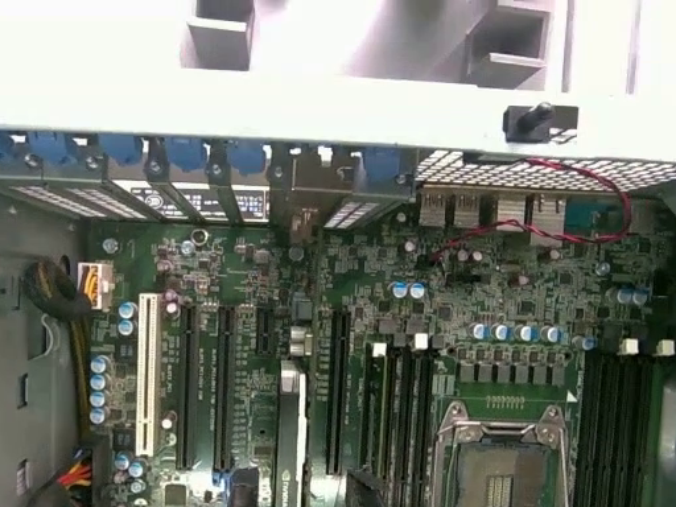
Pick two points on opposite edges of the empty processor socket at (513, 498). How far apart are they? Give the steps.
Actual size ≈ 5.3 cm
Edges: (458, 493), (548, 502)
Size in pixels = √((548 − 458)² + (502 − 493)²) = 90 px
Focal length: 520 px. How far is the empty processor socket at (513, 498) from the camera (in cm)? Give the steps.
Distance = focal length × actual size / size in pixels = 520 × 5.3 / 90 = 30.6 cm
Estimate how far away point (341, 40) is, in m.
0.292
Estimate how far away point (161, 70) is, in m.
0.128
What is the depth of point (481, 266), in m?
0.285
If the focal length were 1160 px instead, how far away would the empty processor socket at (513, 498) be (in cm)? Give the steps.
Distance = focal length × actual size / size in pixels = 1160 × 5.3 / 90 = 68.3 cm
